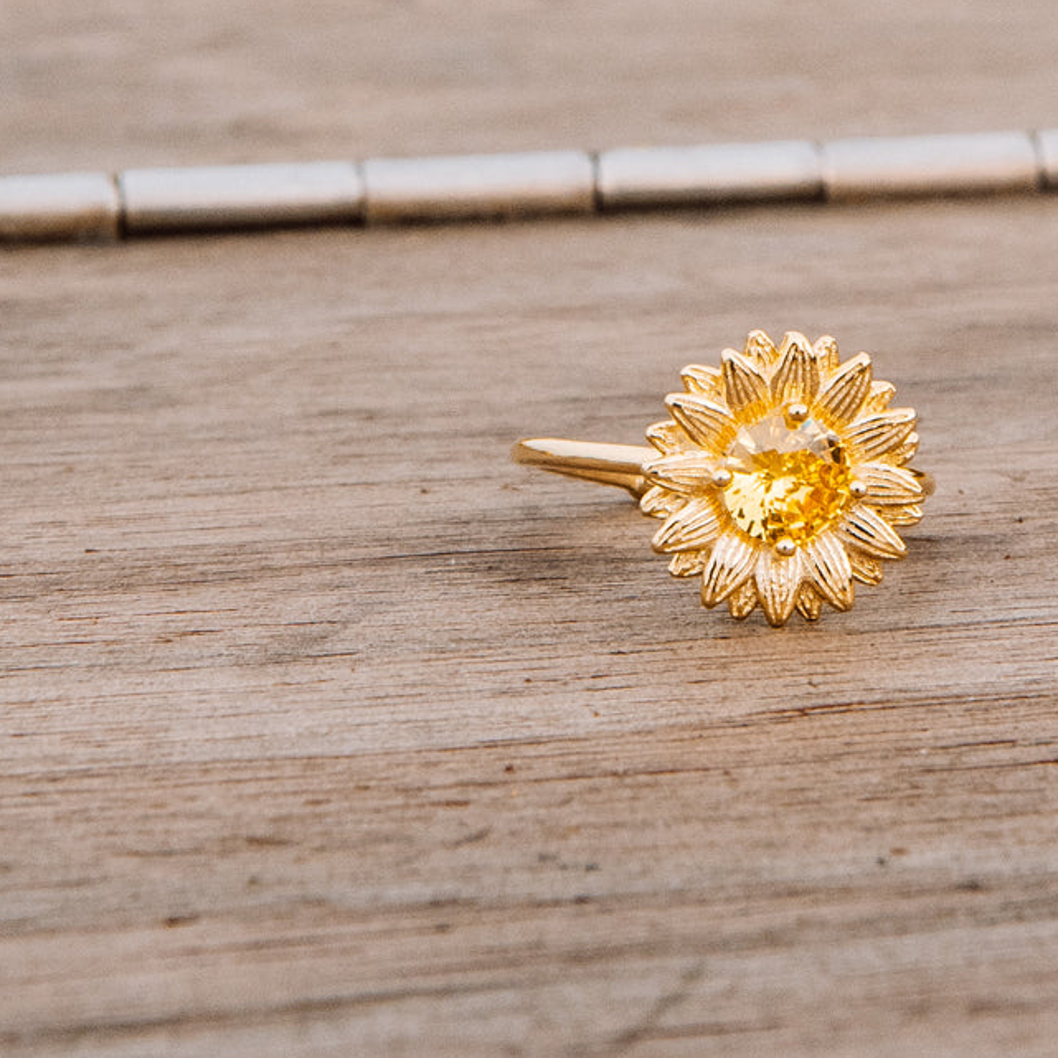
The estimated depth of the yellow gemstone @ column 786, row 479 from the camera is 0.13 m.
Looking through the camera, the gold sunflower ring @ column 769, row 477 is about 0.13 m away.
